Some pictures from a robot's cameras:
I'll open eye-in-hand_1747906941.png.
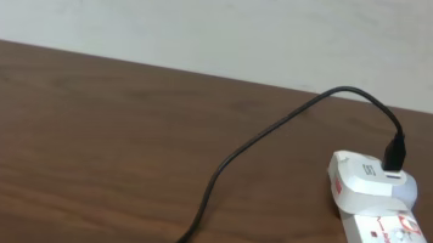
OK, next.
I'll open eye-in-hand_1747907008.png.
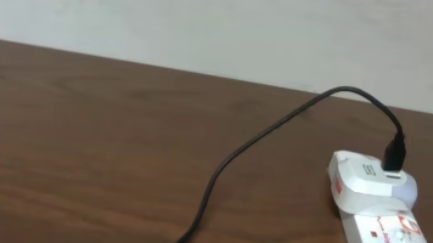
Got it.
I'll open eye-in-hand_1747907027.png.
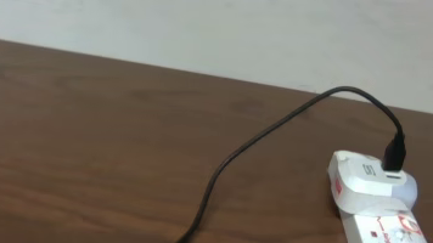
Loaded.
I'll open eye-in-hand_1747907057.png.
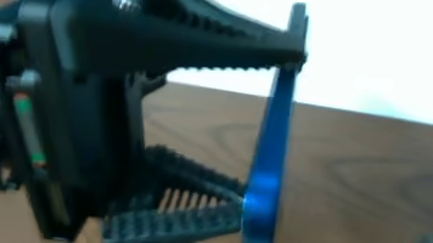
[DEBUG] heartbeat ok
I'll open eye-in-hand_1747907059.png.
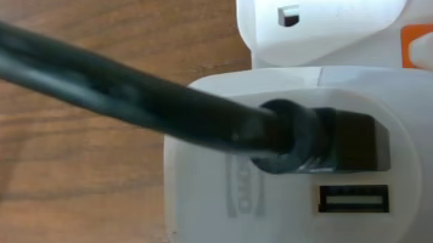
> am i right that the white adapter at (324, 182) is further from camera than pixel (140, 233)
nope
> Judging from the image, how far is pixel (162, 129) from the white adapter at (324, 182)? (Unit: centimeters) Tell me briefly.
Approximately 4.9 centimeters.
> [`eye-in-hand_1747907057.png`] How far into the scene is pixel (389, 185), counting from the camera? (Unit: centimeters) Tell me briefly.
Depth: 40.9 centimeters.
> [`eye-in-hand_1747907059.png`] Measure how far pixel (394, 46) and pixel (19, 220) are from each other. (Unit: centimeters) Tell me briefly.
My estimate is 17.4 centimeters.
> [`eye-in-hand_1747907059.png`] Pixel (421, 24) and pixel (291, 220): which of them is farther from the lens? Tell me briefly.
That's pixel (421, 24).
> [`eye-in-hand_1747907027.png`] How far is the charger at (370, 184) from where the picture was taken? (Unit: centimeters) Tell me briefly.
Approximately 32.8 centimeters.
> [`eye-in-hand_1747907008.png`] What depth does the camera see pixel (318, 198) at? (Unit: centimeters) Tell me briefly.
Depth: 38.5 centimeters.
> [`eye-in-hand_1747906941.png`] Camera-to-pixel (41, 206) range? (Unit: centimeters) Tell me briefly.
Approximately 33.1 centimeters.
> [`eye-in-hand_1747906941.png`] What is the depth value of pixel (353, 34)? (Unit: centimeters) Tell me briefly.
Roughly 57.5 centimeters from the viewpoint.
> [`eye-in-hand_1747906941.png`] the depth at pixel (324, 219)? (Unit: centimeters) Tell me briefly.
The camera is 36.0 centimeters from pixel (324, 219).
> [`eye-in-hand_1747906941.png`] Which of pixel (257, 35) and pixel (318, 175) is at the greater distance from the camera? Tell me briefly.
The more distant is pixel (257, 35).
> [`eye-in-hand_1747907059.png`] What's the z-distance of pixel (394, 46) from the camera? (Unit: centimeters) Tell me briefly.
Depth: 10.4 centimeters.
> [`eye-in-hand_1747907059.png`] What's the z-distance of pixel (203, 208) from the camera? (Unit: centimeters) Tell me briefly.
8.7 centimeters, roughly.
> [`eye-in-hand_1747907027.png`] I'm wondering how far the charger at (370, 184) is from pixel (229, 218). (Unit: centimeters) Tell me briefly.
12.5 centimeters
